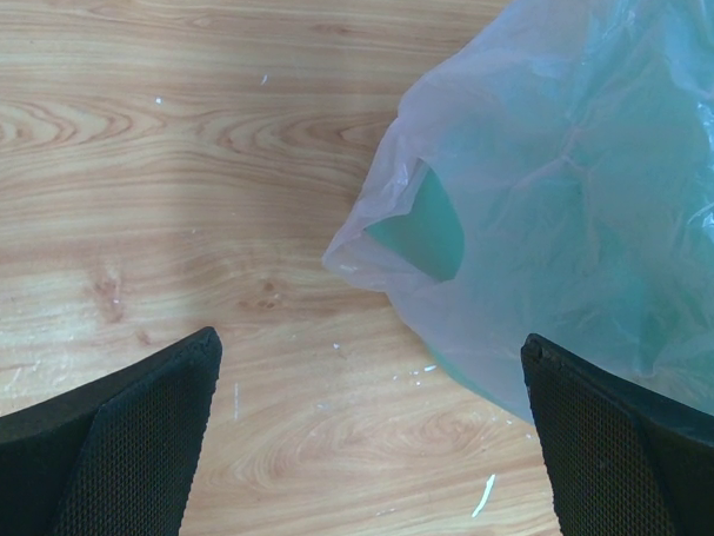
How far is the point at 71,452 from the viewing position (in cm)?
7.7

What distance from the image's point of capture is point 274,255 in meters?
0.320

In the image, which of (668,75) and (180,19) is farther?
(180,19)

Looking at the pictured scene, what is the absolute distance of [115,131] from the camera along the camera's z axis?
0.292 m

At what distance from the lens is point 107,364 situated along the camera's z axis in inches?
11.46

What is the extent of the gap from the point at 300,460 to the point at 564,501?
23.8 centimetres

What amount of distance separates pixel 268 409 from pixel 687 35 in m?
0.284

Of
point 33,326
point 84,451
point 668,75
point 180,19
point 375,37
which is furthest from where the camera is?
point 375,37

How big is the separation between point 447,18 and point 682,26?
0.284 m

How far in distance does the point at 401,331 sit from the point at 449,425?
7.8 centimetres

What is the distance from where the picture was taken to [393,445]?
1.130 ft

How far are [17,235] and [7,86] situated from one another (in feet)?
0.261

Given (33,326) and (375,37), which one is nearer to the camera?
(33,326)

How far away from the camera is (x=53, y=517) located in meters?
0.072

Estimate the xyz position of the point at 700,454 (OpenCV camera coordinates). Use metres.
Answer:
(0.046, 0.025, 0.066)

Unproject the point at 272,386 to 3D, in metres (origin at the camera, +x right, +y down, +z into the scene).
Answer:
(-0.053, 0.075, 0.320)

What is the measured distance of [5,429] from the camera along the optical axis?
3.01 inches

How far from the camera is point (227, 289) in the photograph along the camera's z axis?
31.1 centimetres

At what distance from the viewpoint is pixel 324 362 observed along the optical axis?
330mm

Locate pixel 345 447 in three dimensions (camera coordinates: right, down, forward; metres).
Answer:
(-0.008, 0.118, 0.334)

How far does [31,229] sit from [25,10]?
0.118m

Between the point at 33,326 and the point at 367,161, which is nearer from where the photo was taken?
the point at 33,326

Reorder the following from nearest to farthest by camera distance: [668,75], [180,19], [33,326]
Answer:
[668,75]
[33,326]
[180,19]
